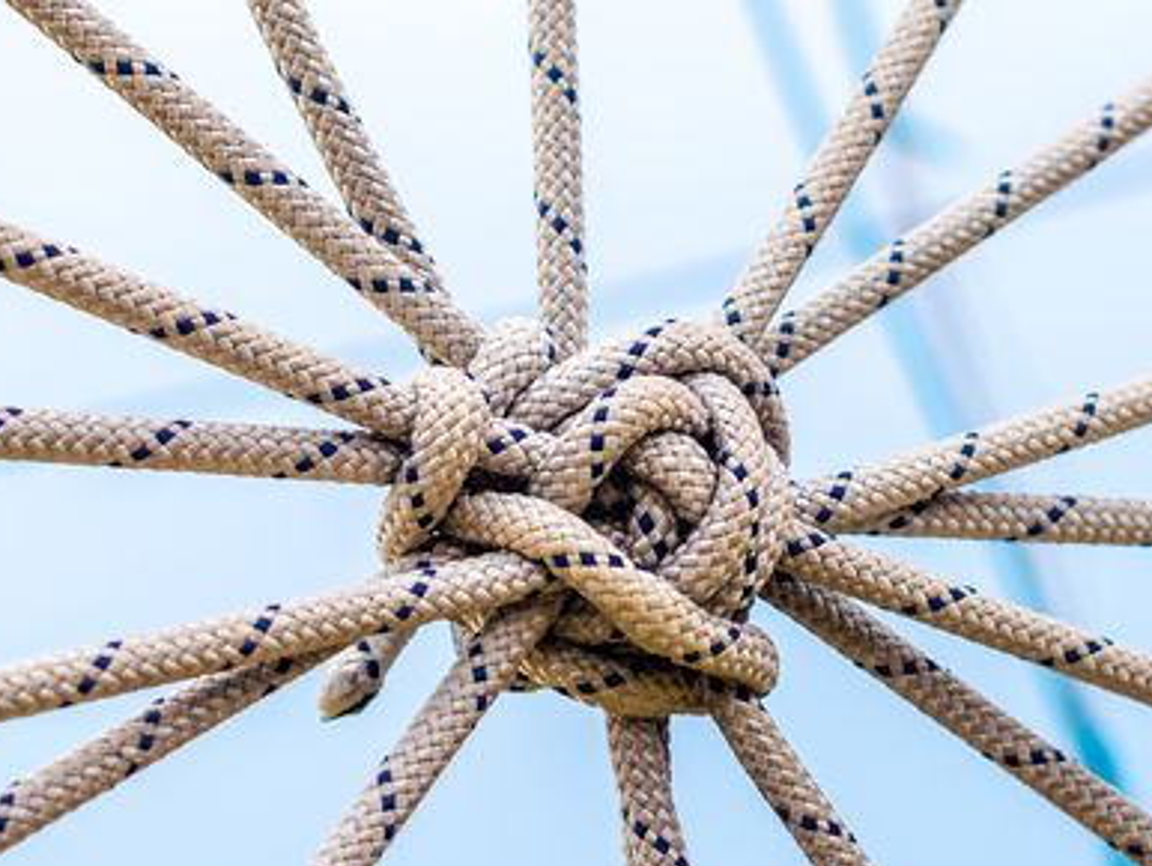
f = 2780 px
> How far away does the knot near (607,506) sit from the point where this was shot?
That's 24.8 inches.
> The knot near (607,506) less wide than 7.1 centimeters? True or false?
False.
